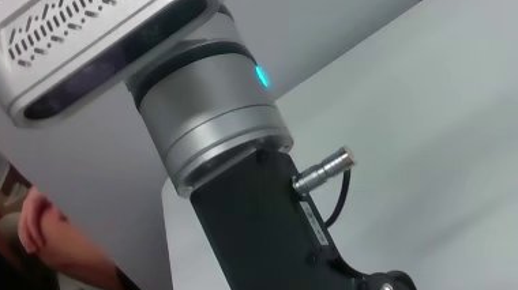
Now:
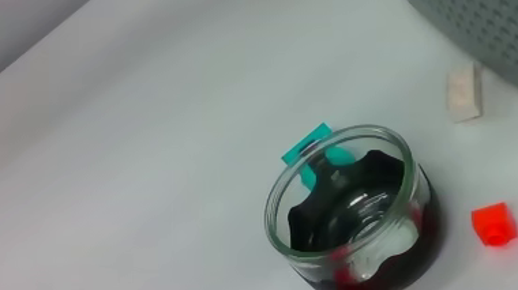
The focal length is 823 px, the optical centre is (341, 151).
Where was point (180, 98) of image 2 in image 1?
[429, 183]
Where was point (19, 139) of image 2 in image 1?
hidden
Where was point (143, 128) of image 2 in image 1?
[388, 209]
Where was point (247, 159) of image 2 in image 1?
[507, 267]
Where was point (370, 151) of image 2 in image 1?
out of view
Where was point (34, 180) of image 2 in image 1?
hidden
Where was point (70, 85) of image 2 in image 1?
[310, 148]
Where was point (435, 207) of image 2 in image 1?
out of view
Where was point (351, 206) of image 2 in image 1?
out of view
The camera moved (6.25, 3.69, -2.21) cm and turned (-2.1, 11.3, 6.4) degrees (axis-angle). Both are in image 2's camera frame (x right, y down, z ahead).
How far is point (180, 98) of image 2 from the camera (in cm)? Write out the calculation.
In image 1: (429, 183)
Lens distortion: small
With the camera's turn undone = (429, 183) rotated by (2.1, -11.3, -6.4) degrees = (268, 152)
Parallax in x = 268 - 180 = 88 px
Pixels from centre = 268 - 341 = -73 px
Depth = (focal length * move right - pixels from centre * move ahead) / parallax = (823 * 6.25 - (-73) * (-2.21)) / 88 = (5143.75 - 161.33) / 88 = 4982.42 / 88 = 56.6 cm
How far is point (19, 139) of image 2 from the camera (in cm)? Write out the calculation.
In image 1: hidden, so can't triangulate
Depth by eye ~ 65.0 cm
